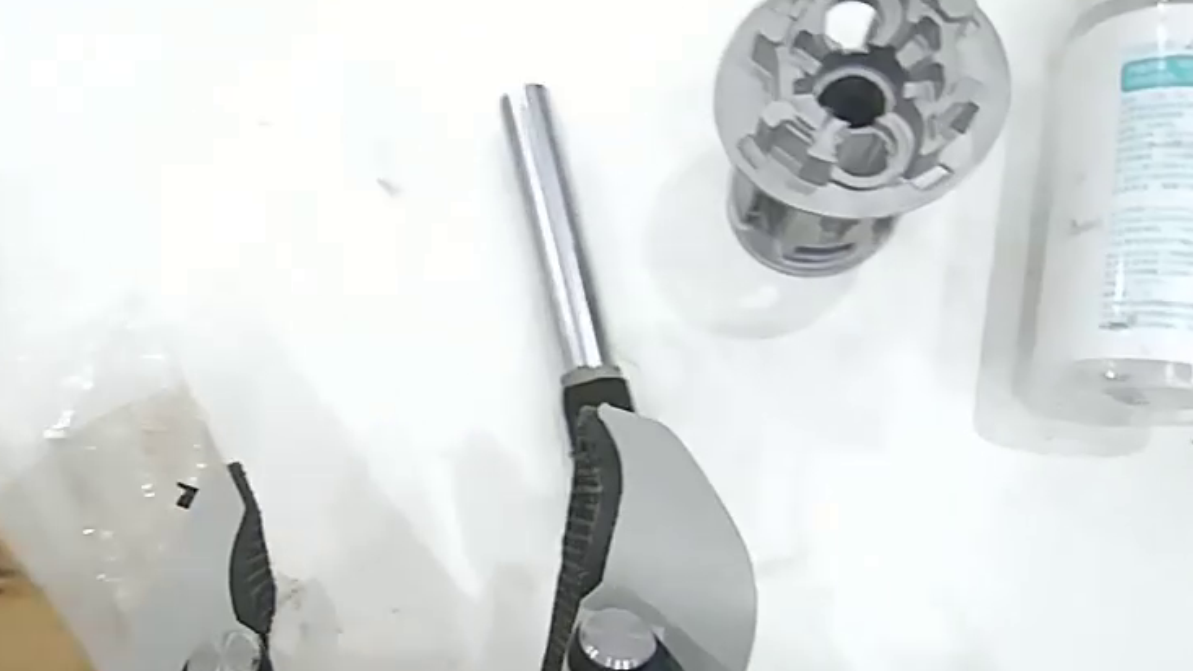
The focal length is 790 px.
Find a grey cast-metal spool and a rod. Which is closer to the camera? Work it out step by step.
Grey cast-metal spool: at (861, 92), depth ≈ 15.9 cm
Rod: at (529, 121), depth ≈ 23.4 cm
Depths: 15.9 < 23.4
Closer: grey cast-metal spool
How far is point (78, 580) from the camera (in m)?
0.255
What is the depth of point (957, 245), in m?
0.200
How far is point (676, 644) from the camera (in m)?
0.093
